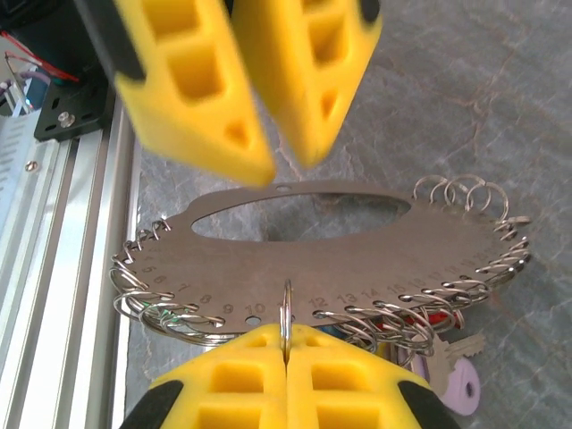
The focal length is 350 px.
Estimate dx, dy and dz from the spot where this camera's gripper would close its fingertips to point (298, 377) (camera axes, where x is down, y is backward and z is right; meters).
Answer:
(-0.004, 0.028, 0.001)

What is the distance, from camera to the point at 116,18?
6.5 centimetres

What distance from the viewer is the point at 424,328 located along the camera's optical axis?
11.0 centimetres

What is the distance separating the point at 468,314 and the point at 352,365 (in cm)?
12.1

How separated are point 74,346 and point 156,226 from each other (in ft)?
0.373

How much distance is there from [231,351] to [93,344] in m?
0.168

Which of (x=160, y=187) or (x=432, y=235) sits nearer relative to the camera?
(x=432, y=235)

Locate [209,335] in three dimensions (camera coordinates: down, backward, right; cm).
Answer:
(3.3, -9.3, -2.1)

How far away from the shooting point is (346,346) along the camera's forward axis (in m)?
0.077

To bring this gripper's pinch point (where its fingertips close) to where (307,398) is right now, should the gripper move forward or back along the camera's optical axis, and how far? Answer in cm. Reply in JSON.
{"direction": "back", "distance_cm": 3.4}

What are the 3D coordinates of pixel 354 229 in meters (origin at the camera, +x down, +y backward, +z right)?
(0.010, -0.202, 0.037)

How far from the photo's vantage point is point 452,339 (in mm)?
161

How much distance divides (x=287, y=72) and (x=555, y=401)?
0.166 metres

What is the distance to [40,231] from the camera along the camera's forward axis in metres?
0.257

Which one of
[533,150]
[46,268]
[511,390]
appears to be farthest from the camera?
[46,268]

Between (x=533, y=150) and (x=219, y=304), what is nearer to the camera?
(x=219, y=304)

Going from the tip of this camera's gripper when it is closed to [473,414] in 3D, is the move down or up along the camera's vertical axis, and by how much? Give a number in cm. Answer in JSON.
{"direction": "down", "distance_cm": 5.0}

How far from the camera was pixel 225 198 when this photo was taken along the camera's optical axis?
0.216m

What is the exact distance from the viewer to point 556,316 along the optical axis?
0.516 feet

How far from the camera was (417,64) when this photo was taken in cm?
26.2

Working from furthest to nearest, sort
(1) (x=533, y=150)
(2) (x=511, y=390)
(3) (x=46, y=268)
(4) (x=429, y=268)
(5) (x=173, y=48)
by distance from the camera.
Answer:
(3) (x=46, y=268), (1) (x=533, y=150), (2) (x=511, y=390), (4) (x=429, y=268), (5) (x=173, y=48)

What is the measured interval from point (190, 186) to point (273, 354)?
191 mm

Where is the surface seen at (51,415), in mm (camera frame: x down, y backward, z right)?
(108, -184, -126)

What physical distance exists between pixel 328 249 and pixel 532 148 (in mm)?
157

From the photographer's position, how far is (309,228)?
208 millimetres

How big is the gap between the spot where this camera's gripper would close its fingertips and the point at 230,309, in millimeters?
19
